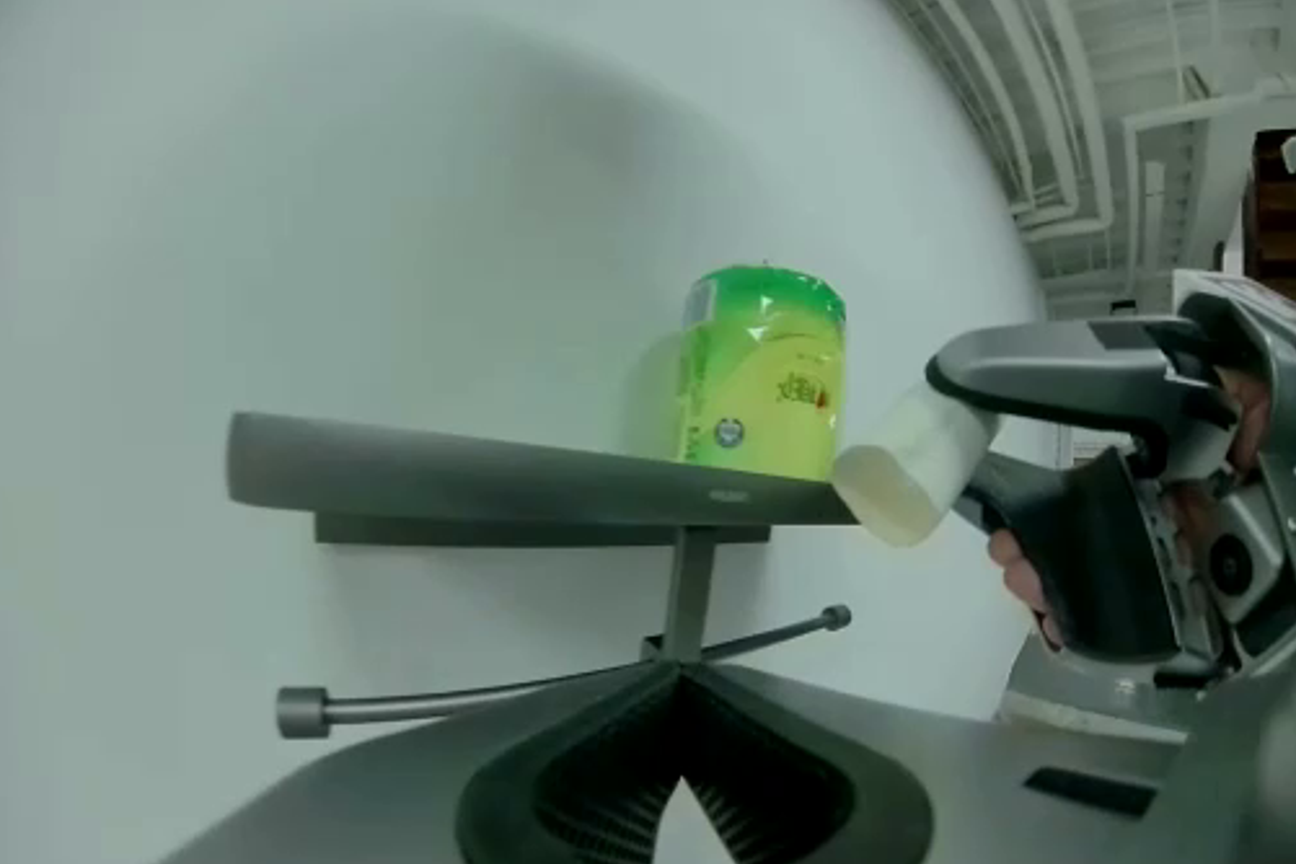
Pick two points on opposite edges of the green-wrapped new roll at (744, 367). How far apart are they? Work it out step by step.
Actual span ≈ 7.8 cm
Edge pixels: (681, 362), (841, 377)
Span in the image = √((841 - 681)² + (377 - 362)²) = 161 px
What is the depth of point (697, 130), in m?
0.221
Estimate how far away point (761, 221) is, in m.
0.262
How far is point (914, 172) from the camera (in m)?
0.441
